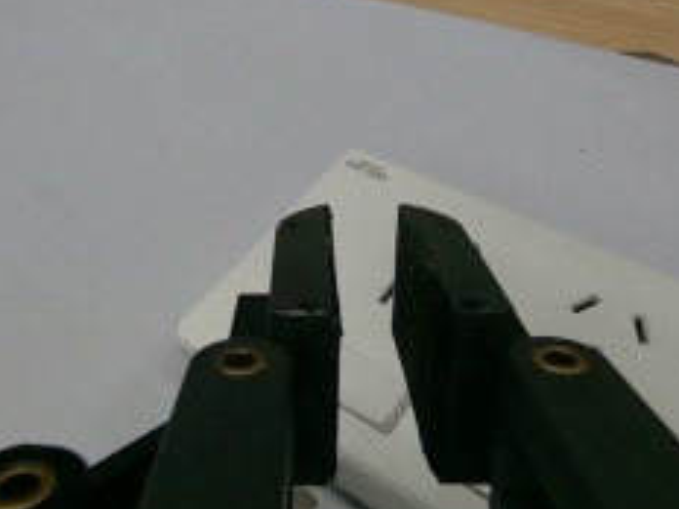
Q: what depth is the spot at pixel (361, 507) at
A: 6.3 inches
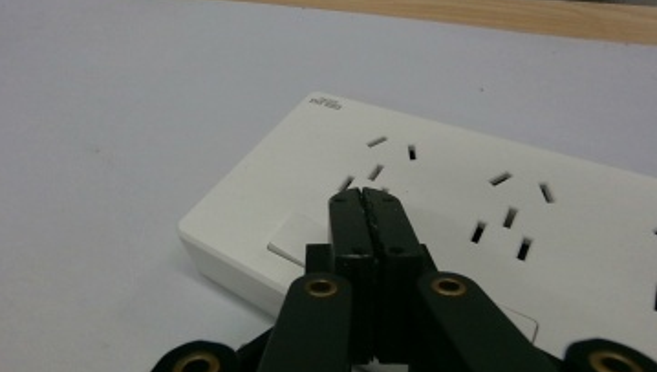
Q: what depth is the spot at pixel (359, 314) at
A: 2.9 inches
